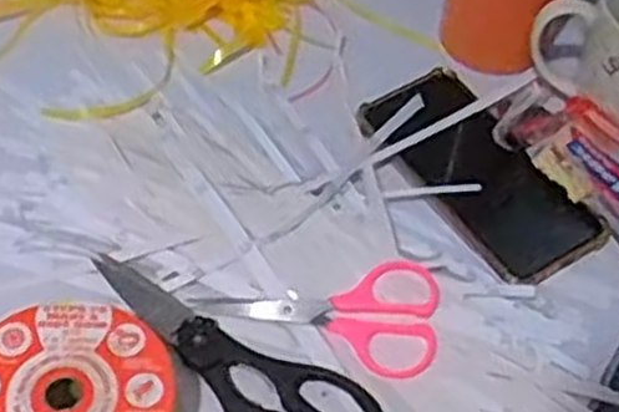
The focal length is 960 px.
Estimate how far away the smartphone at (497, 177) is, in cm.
60.8
